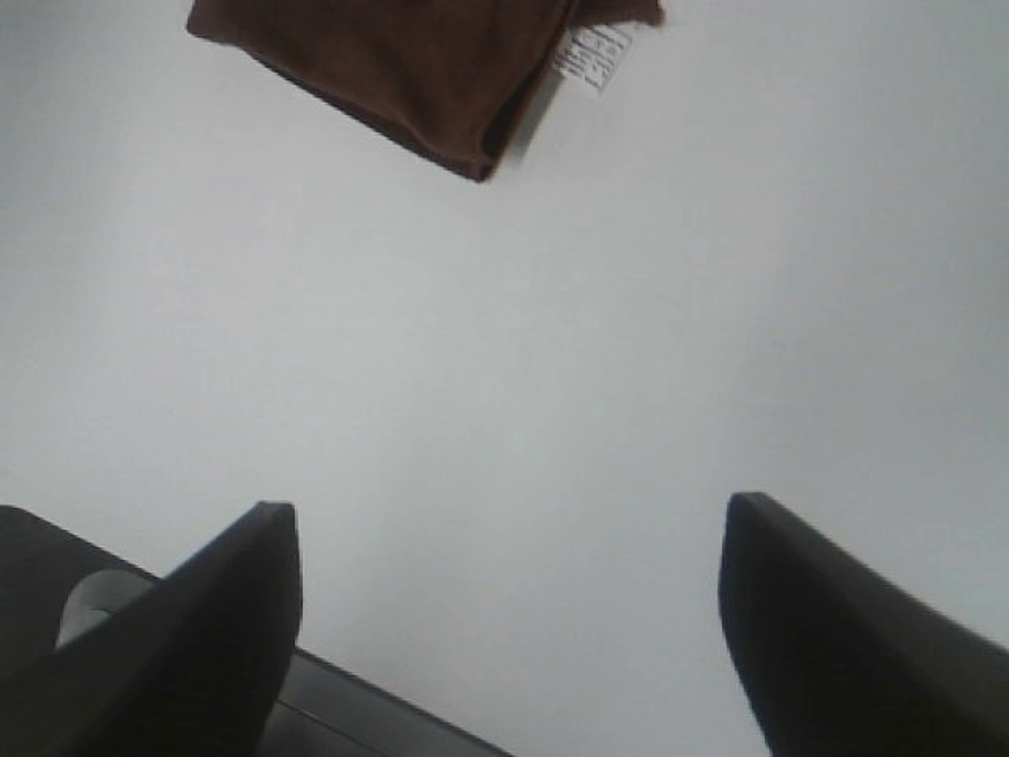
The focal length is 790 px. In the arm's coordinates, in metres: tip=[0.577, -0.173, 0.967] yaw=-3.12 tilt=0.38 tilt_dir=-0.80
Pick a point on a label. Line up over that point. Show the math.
Label: pixel (590, 55)
Going straight down, the gripper lands at: (627, 379)
Offset right in the picture ≈ -0.019 m
Offset up in the picture ≈ 0.134 m
Picture right, in the arm's axes = (cos(yaw), sin(yaw)) = (cos(-3.12), sin(-3.12)) = (-1.000, -0.022)
Picture up, in the arm's axes = (-sin(yaw), cos(yaw)) = (0.022, -1.000)
Move = offset right * picture right + offset up * picture up = -0.019 * (-1.000, -0.022) + 0.134 * (0.022, -1.000) = (0.022, -0.134) m
Goal = tip + move = (0.577, -0.173) + (0.022, -0.134) = (0.599, -0.307) m
Distance to move = sqrt(0.022^2 + (-0.134)^2) = 0.136 m
Already lined up (within 0.02 m)? 0.136 >= 0.02, so no
